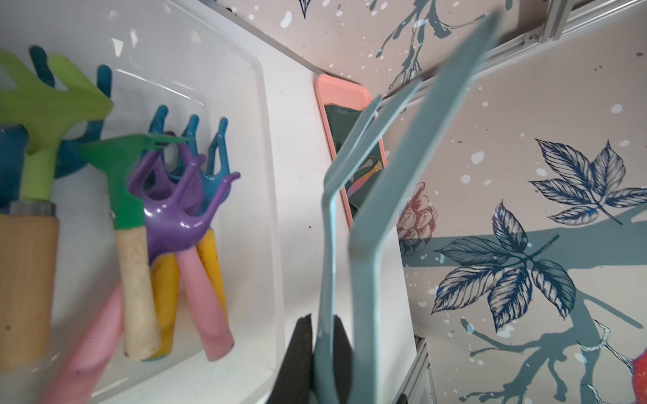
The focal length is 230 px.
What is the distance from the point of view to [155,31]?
24.9cm

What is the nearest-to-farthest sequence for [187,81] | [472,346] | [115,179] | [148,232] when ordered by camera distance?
[115,179] → [148,232] → [187,81] → [472,346]

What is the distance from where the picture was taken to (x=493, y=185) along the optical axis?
0.610 m

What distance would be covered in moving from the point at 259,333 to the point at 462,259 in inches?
24.42

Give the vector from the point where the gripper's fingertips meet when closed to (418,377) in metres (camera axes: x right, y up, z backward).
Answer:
(0.283, -0.434, -0.554)

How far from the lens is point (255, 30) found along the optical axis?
15.35 inches

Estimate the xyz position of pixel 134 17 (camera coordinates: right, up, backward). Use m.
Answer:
(-0.192, 0.176, -0.235)

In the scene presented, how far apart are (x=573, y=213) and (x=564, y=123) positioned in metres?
0.195

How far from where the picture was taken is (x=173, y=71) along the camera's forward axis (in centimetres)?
25.7

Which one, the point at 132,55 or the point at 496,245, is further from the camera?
the point at 496,245

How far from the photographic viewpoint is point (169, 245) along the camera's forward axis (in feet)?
0.624

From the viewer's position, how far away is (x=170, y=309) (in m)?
0.199

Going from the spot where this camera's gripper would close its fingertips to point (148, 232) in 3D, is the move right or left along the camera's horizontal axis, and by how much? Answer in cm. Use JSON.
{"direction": "left", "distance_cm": 13.8}

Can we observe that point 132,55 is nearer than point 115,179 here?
No

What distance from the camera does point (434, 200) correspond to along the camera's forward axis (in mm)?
704

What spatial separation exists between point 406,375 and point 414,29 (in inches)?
31.60

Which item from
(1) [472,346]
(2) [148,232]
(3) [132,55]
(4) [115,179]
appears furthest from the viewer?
(1) [472,346]

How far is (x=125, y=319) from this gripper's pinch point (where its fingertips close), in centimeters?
15.4

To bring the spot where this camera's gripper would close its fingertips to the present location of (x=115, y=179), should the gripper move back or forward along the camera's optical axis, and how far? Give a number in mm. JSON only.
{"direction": "forward", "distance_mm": 57}

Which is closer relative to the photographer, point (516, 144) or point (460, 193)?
point (516, 144)

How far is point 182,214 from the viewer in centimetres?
20.0

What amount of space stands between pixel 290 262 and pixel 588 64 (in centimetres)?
74.4

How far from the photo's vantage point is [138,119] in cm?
22.3

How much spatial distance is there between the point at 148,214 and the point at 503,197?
0.748m

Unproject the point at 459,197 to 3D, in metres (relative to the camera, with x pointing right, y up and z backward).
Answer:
(0.408, 0.000, -0.660)

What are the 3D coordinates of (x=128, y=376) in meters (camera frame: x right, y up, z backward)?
(-0.161, -0.141, -0.190)

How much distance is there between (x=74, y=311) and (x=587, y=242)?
0.859 m
